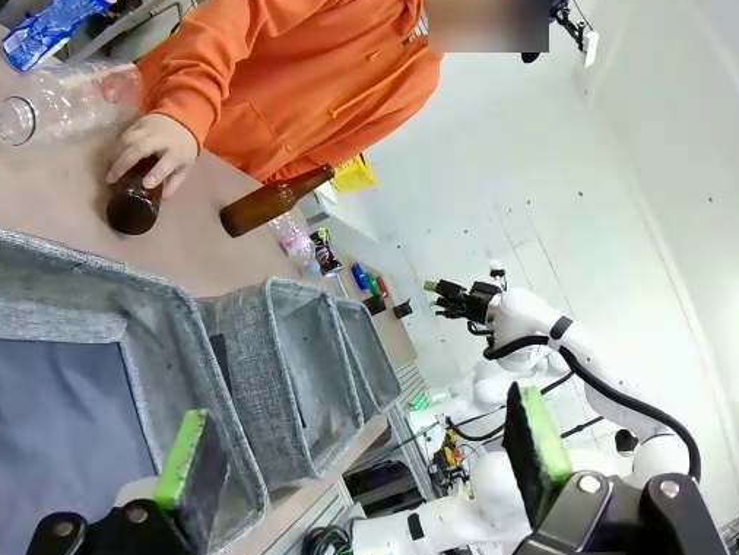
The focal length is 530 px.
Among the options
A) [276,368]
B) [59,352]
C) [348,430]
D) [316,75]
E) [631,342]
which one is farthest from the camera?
[631,342]

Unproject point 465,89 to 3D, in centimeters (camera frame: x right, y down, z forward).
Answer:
(62.2, -119.5, 321.4)

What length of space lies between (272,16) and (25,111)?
48.2 centimetres

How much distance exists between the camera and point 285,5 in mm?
719

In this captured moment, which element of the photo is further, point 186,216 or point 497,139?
point 497,139

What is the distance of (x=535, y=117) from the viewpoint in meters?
3.53

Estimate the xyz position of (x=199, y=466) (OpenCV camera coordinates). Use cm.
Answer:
(-3.9, 4.4, 11.4)

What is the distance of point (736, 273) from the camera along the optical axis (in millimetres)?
2473

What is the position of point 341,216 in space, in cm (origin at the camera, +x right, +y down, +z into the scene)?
(-12.2, -26.2, 228.0)

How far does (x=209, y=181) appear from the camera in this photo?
831 millimetres

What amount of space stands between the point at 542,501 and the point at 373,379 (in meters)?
1.05

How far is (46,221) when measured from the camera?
0.41 meters

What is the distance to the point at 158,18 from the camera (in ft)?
7.37

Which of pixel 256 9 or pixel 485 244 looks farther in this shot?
pixel 485 244

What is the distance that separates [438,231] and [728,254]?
1.96 metres

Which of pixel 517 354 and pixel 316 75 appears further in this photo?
pixel 517 354

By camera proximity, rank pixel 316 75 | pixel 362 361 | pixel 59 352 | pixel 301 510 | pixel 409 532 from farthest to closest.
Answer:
pixel 362 361, pixel 409 532, pixel 316 75, pixel 301 510, pixel 59 352

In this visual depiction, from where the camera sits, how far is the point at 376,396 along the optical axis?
1.13 m

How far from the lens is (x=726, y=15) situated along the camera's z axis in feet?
5.15

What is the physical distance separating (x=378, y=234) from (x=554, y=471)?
12.207 feet

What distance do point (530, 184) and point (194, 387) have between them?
343.4 cm

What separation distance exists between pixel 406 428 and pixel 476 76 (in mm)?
2162

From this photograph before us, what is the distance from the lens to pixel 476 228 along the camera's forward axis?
3.65m
